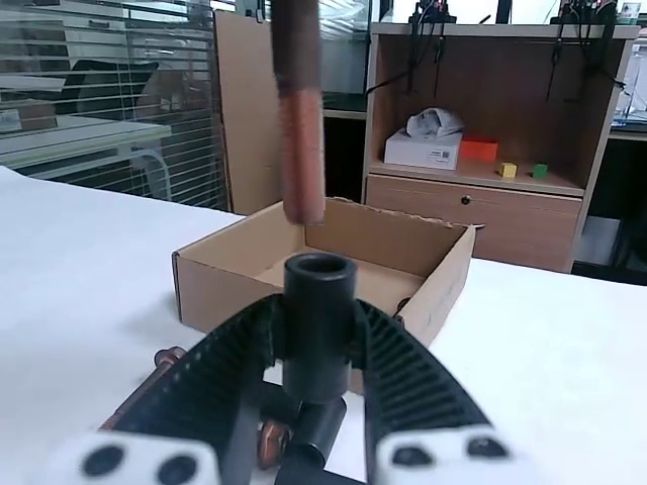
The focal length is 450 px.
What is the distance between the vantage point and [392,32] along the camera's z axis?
3.594 ft

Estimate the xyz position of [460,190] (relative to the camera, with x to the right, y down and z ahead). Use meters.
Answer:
(0.325, -0.133, 1.158)

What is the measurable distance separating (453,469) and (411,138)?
1274 mm

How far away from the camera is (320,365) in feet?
0.404

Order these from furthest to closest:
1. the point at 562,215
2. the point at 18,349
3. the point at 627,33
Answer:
the point at 562,215 > the point at 627,33 > the point at 18,349

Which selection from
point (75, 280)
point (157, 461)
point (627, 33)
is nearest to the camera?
point (157, 461)

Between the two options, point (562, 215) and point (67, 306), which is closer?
point (67, 306)

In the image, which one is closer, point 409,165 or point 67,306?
point 67,306

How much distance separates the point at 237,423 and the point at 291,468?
0.116 m

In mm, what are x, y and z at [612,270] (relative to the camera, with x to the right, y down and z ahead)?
(1187, 116, 1942)

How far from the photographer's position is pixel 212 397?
0.092 meters

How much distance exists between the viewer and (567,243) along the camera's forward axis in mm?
1113

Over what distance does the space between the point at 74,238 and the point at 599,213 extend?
193.1 cm

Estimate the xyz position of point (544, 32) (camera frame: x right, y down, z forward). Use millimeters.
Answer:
(444, -440, 958)

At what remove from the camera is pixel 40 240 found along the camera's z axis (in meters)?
0.421

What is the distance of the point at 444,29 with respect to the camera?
3.434 ft

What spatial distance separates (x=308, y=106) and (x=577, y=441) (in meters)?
0.223

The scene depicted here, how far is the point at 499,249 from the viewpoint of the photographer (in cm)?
118.0

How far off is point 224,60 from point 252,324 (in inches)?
44.94

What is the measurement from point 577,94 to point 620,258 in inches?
36.37

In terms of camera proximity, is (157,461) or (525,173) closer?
(157,461)

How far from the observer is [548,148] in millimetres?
1338

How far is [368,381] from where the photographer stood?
9.9 centimetres
